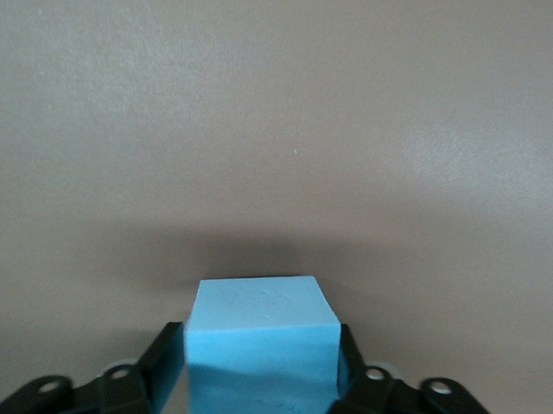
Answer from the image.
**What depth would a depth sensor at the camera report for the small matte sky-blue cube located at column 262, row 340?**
128 millimetres, roughly.

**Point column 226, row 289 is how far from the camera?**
162 millimetres, roughly.

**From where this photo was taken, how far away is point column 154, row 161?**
It's roughly 162 millimetres from the lens.

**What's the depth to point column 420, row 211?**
That's 194 millimetres.

